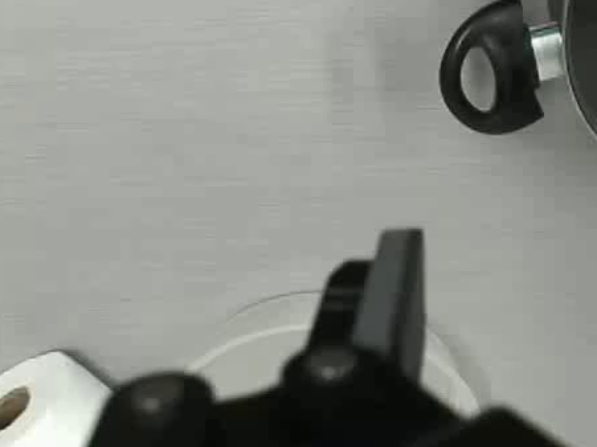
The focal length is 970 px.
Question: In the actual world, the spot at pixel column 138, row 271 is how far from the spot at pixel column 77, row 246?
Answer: 0.047 metres

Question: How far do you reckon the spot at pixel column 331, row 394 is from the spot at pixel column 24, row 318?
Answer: 0.735 metres

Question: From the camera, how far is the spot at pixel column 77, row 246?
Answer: 0.769 metres

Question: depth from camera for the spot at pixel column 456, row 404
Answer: 0.824 metres

